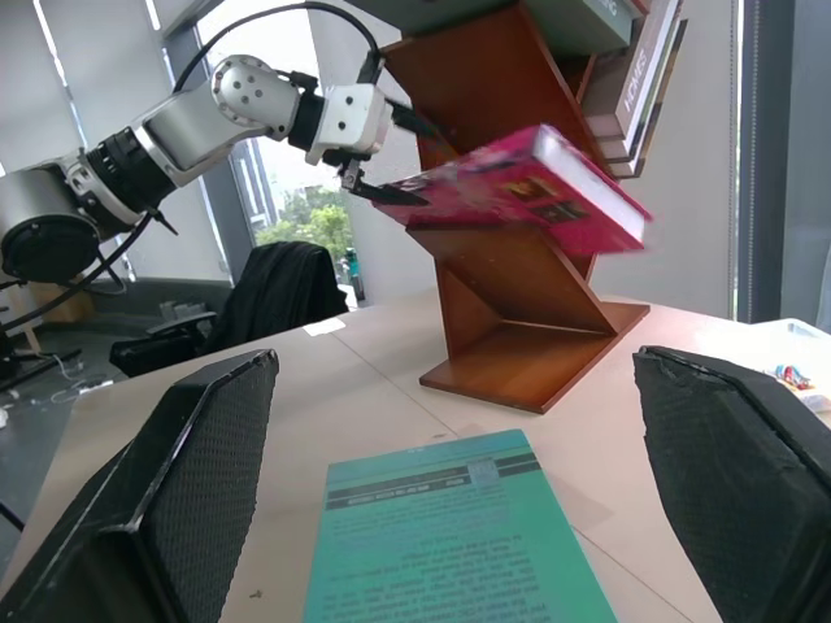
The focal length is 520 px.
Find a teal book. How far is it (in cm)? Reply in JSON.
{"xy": [451, 531], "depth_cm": 33.2}
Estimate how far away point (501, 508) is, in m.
0.342
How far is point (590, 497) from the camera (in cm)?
37.0
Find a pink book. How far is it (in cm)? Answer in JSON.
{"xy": [529, 175], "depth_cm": 35.7}
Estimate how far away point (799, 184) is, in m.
0.713
